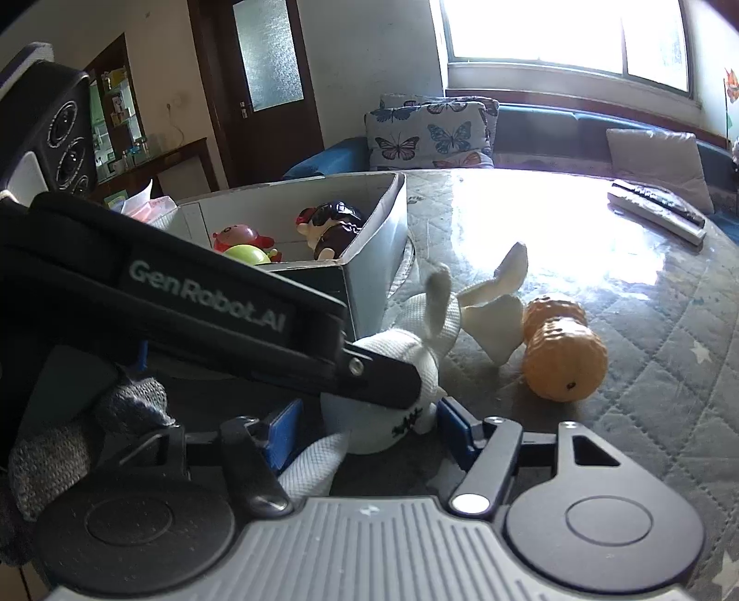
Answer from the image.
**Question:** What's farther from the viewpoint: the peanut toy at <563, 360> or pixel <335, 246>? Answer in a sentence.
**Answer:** Between pixel <335, 246> and the peanut toy at <563, 360>, the one that lies farther from the camera is pixel <335, 246>.

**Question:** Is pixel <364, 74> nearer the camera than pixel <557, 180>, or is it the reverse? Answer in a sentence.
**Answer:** Depth-wise, of pixel <364, 74> and pixel <557, 180>, the nearer is pixel <557, 180>.

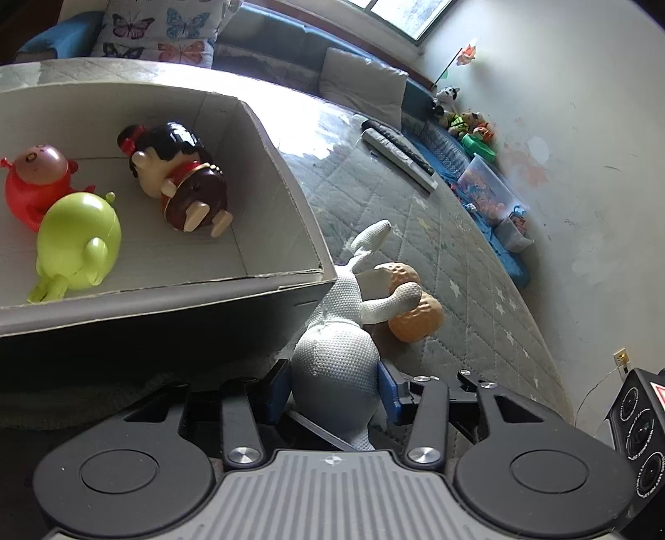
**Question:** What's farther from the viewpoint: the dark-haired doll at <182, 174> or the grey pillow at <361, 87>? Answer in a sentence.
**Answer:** Between the grey pillow at <361, 87> and the dark-haired doll at <182, 174>, the one that lies farther from the camera is the grey pillow.

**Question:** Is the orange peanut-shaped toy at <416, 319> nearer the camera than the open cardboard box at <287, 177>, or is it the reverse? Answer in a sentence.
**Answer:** Depth-wise, of the orange peanut-shaped toy at <416, 319> and the open cardboard box at <287, 177>, the nearer is the open cardboard box.

